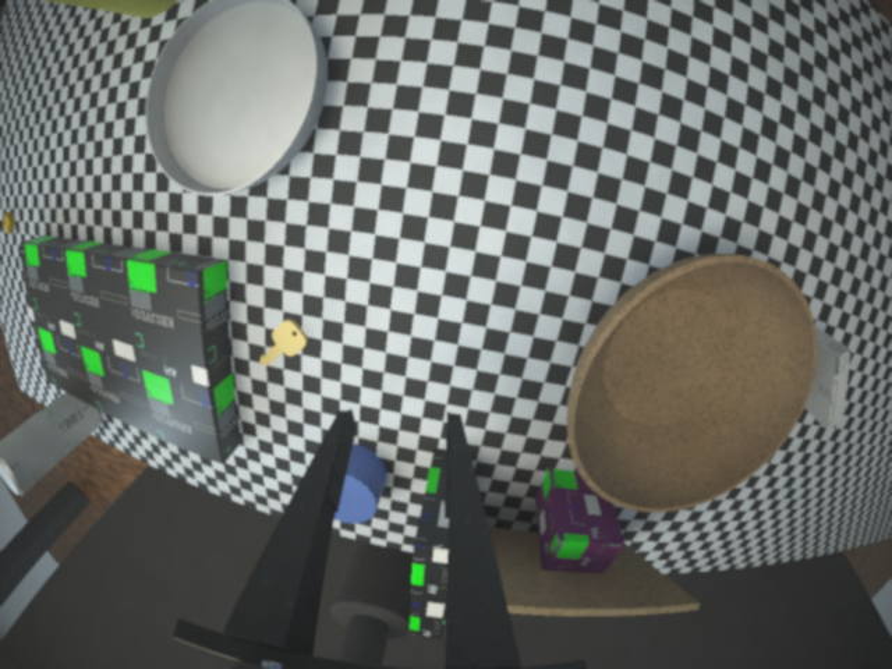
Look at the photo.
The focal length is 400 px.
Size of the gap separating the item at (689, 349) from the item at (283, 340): 6.2 inches
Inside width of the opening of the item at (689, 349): 5.8 inches
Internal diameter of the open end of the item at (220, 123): 4.8 inches
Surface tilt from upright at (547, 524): 0 deg
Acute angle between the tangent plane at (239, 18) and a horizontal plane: 0 deg
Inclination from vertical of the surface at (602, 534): 0 deg
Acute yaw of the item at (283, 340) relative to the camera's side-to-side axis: 37 deg
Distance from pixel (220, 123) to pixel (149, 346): 6.1 inches
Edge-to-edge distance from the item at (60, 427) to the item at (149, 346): 0.4 inches
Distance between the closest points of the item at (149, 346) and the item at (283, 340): 1.0 inches
